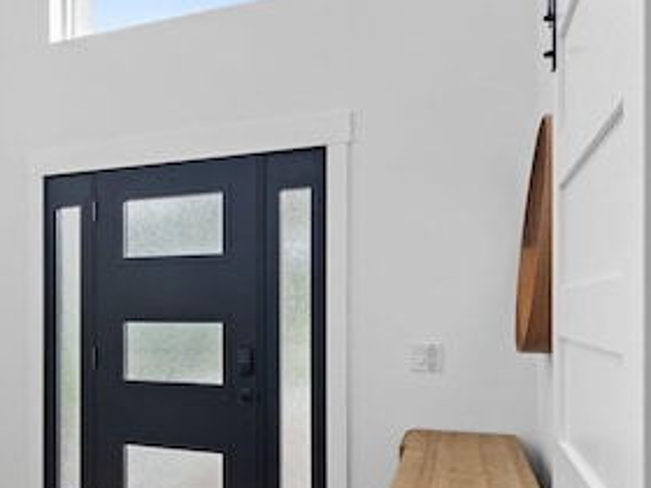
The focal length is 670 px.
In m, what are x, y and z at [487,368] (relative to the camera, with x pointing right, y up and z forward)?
(0.63, -0.52, 2.89)

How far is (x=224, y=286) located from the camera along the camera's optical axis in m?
3.15

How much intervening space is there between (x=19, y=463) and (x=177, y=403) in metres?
1.03

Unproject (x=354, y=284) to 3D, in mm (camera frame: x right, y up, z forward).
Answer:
(105, -188, 3040)

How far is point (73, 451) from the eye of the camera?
129 inches

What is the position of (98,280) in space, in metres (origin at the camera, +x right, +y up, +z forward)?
(-1.18, -0.18, 3.34)

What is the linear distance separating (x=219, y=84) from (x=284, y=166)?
526mm

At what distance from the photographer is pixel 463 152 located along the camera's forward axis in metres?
3.01

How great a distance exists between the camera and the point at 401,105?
309cm

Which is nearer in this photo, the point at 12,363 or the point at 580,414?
the point at 580,414

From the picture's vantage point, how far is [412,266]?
3006mm

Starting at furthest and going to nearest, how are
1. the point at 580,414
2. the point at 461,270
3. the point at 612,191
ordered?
the point at 461,270 → the point at 580,414 → the point at 612,191

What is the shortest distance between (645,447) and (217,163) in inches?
106

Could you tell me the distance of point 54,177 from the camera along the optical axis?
3457 mm

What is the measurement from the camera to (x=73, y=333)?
336cm

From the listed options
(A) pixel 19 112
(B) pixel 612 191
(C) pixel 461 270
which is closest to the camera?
(B) pixel 612 191

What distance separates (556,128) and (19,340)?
113 inches

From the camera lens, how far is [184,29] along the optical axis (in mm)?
3357

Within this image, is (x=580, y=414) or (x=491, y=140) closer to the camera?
(x=580, y=414)

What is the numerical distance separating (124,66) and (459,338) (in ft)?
6.87

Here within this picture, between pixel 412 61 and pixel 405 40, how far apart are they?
0.32 ft

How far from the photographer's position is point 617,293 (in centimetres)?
93

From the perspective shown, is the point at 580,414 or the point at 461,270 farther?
the point at 461,270
